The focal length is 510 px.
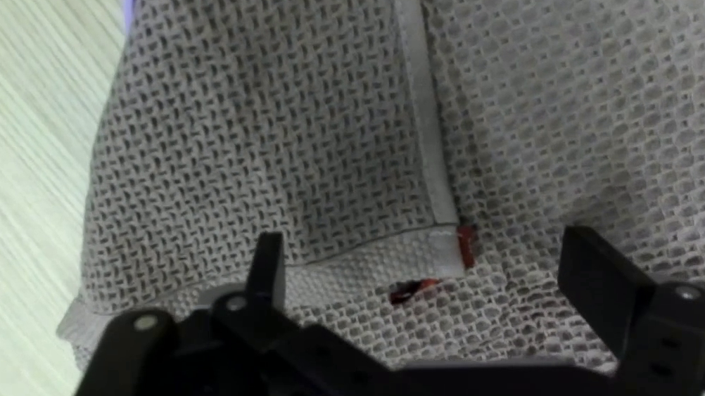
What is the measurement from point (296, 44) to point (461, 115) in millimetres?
54

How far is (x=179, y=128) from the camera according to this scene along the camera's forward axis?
6.31 inches

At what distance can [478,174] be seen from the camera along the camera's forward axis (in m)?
0.16

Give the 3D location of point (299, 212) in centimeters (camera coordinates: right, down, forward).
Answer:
(-1.8, 0.5, 16.8)

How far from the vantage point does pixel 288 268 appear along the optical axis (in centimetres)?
17.7

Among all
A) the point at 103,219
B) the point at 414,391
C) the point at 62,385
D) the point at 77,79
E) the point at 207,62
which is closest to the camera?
the point at 414,391

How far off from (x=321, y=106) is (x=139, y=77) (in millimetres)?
56

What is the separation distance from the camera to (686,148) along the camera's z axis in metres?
0.15

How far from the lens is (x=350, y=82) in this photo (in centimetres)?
15.7

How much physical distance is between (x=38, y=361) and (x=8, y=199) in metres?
0.09

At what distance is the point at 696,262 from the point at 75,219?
0.24 m

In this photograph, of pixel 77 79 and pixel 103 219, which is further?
pixel 77 79

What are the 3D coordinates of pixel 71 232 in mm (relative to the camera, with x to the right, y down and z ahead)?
(-131, 16, 232)

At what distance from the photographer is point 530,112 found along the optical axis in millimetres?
155

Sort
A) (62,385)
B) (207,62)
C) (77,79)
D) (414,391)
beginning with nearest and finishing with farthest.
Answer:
(414,391), (207,62), (77,79), (62,385)

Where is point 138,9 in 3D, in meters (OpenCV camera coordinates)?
(-0.064, -0.057, 0.150)

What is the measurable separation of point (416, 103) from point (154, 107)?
0.266ft

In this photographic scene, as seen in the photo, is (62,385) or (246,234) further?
(62,385)

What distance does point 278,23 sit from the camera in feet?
0.49

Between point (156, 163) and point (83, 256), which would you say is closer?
point (156, 163)

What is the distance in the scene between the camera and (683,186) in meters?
0.15

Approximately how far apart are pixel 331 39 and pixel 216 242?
0.08m

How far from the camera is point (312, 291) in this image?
0.18 metres
